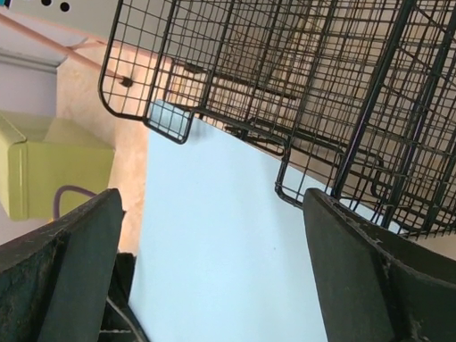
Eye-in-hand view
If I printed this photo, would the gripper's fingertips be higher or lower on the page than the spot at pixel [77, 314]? higher
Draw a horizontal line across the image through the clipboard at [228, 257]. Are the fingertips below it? no
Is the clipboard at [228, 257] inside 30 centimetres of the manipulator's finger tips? yes
